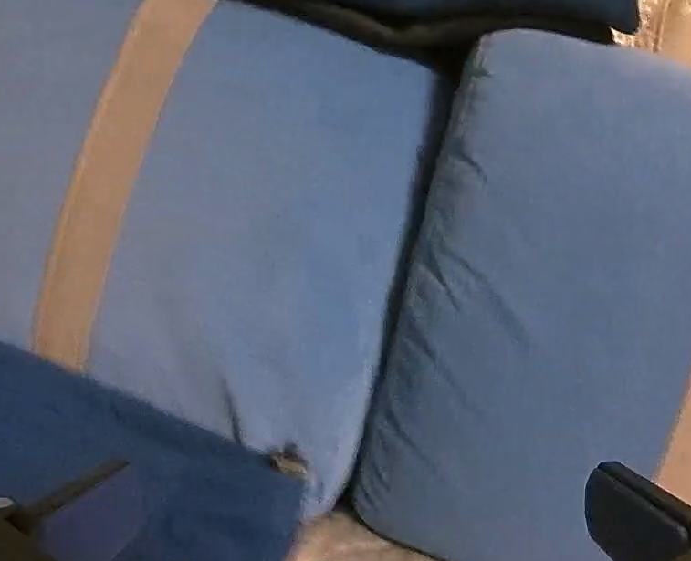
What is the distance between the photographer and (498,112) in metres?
0.347

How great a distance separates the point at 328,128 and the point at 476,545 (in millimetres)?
249

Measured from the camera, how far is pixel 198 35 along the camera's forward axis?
1.239 feet

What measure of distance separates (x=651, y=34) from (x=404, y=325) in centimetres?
26.3

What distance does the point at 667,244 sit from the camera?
1.036 ft

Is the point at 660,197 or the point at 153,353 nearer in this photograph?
the point at 660,197

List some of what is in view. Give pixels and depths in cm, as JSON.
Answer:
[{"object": "striped cushions", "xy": [154, 211], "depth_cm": 37.1}]

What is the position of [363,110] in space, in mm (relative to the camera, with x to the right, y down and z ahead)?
(10, -97, 381)

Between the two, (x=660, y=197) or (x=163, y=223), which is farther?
(x=163, y=223)

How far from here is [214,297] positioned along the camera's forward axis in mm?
369

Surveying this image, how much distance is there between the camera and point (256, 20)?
38.1 cm

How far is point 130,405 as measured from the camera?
355mm

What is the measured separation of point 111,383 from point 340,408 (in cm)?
13.4

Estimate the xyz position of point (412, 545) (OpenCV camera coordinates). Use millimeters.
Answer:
(39, 157, 383)

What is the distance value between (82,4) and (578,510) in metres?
0.417

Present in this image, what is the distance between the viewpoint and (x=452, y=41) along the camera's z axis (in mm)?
375

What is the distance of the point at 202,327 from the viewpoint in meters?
0.369
